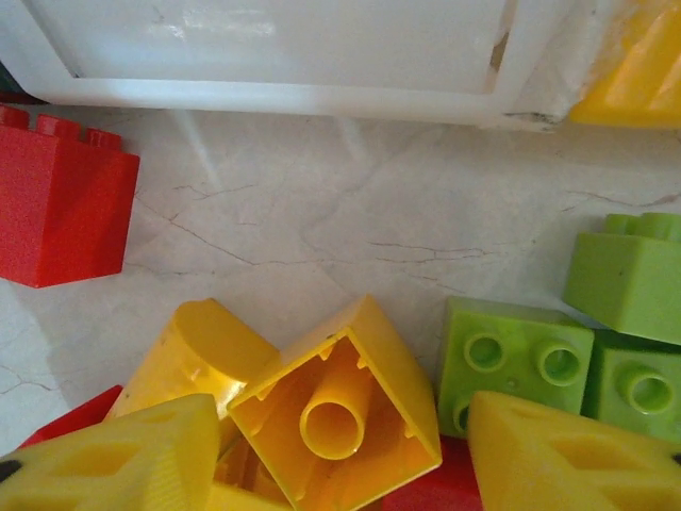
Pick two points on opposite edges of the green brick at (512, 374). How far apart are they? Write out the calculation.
True size ≈ 3.2 cm
Endpoints: (440, 364), (585, 384)
Size in pixels = sqrt((585 - 440)^2 + (384 - 364)^2) = 146 px
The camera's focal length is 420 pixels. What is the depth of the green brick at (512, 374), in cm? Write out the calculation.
Distance from the camera = focal length * true size / size in pixels = 420 * 3.2 / 146 = 9.2 cm
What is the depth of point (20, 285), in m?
0.143
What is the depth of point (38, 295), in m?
0.142
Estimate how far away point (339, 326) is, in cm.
8.9
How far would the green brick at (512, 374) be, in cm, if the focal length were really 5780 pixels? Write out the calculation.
Distance from the camera = focal length * true size / size in pixels = 5780 * 3.2 / 146 = 126.7 cm
